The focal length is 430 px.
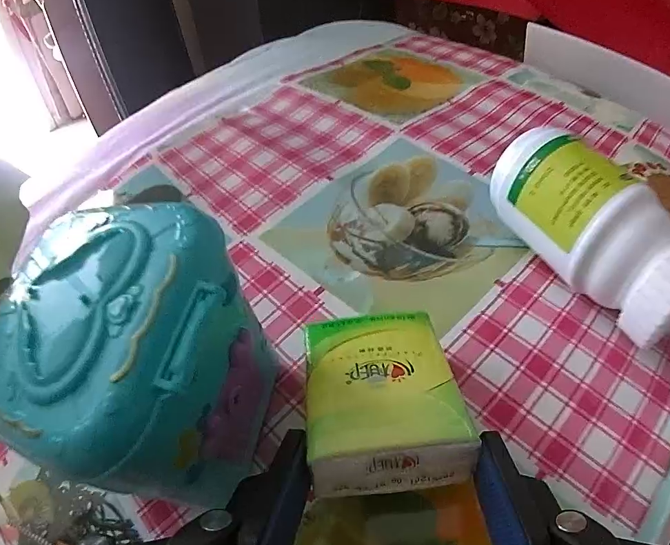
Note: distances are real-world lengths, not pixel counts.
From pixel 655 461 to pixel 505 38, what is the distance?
1.883 feet

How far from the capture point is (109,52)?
51.2cm

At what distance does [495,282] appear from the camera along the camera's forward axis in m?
0.187

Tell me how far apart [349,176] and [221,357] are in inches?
6.47

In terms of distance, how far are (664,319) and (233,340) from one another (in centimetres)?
14.9

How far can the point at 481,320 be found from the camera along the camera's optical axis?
173 millimetres

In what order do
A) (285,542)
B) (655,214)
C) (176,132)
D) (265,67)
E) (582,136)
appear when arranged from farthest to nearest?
(265,67) > (176,132) > (582,136) > (655,214) > (285,542)

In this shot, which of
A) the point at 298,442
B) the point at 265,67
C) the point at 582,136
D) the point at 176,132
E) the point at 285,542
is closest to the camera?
the point at 285,542

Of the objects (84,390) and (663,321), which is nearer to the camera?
(84,390)

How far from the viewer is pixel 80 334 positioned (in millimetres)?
87

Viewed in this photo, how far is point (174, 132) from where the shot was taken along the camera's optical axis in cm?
32.1

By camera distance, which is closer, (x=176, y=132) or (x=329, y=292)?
(x=329, y=292)

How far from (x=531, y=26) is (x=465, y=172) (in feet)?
0.871

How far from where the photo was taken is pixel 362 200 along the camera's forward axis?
235 millimetres

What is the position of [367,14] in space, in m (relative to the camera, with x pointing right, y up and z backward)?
(0.041, 0.442, -0.625)

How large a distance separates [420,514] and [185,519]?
0.299 ft

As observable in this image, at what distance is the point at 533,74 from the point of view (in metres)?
0.317

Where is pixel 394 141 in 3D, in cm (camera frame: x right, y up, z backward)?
(3.7, 8.7, -26.7)

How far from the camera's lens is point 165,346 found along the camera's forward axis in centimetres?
8.9

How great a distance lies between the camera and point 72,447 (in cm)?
7.3

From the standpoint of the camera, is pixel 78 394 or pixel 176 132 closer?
pixel 78 394

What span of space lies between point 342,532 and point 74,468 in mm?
94

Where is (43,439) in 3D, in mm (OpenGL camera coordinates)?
(-69, -34, -75)
